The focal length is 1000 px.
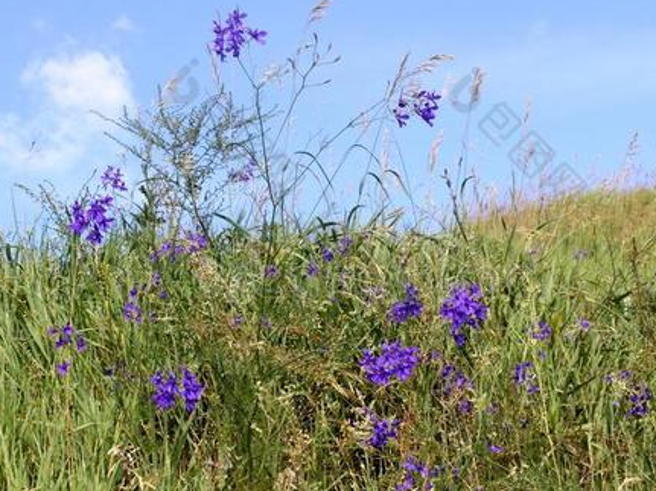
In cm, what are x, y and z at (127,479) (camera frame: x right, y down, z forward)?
(-59, 69, 294)

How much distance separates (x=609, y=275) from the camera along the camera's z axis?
15.1 feet

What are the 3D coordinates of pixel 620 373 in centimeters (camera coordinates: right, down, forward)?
(95, 41, 319)

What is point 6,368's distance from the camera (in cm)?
331

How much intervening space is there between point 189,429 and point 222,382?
0.76ft

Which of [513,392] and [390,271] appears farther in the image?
[390,271]

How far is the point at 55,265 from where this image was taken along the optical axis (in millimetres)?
4007

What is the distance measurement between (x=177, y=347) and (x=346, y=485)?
2.44ft

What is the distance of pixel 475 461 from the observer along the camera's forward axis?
9.11ft

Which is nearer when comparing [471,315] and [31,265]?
[471,315]

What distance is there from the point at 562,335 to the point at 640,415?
444 millimetres

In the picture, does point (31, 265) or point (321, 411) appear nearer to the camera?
point (321, 411)

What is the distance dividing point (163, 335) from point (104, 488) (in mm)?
764

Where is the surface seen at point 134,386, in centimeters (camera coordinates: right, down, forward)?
(-59, 43, 306)

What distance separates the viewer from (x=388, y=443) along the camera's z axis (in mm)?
3067

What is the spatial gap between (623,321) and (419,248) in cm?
86

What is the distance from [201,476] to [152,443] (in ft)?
0.69

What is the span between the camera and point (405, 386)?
124 inches

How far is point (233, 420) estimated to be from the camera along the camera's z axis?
283cm

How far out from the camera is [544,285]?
4.00 m

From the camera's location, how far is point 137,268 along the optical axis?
12.6 feet
